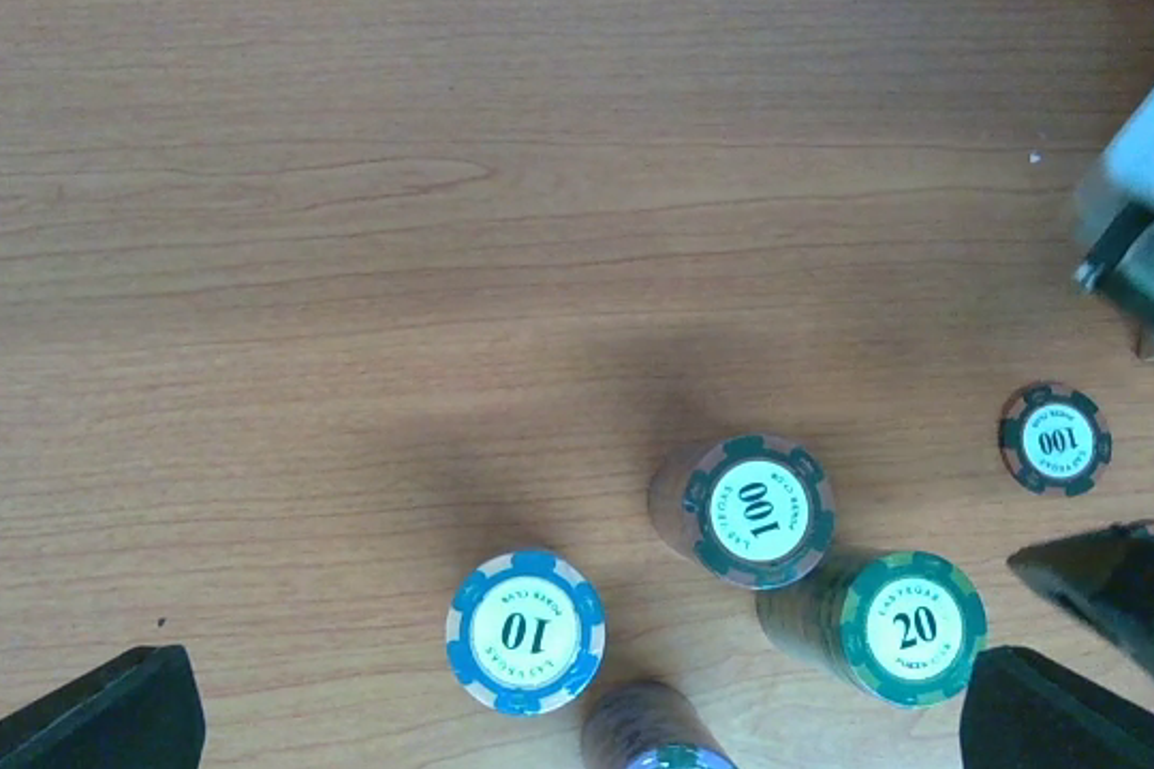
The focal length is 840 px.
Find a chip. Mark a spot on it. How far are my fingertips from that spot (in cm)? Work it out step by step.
Where the fingertips would meet: pixel (581, 698), depth ≈ 9.5 cm
Chip: pixel (524, 622), depth ≈ 20.8 cm
Forward = object depth - fingertip depth = 20.8 - 9.5 = 11.3 cm
Right of the fingertips ≈ -1.3 cm
Down from the fingertips ≈ 2.2 cm
Total distance = √(forward² + right² + down²) = √(11.3² + (-1.3)² + 2.2²) = 11.6 cm
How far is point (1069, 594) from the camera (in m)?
0.20
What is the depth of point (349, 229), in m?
0.29
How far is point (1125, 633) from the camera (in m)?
0.17
